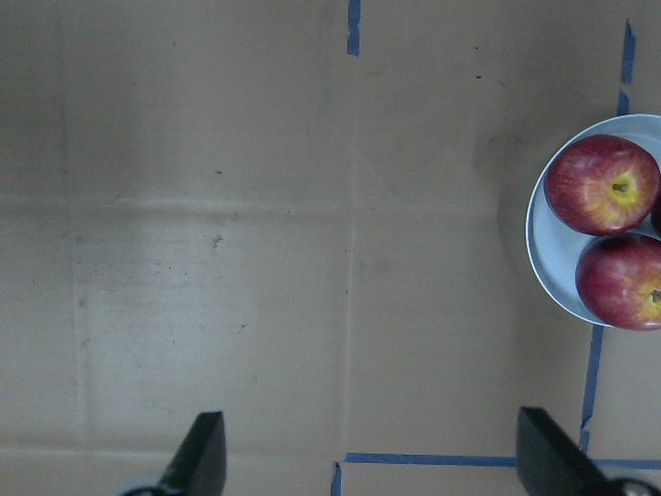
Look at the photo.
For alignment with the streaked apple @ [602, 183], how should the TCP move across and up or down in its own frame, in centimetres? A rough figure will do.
The gripper should go 19 cm to the right and 9 cm up.

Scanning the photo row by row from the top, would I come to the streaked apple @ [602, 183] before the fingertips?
Yes.

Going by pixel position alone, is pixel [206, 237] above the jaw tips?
Yes.

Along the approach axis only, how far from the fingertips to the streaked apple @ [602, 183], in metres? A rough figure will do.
Close to 0.21 m.

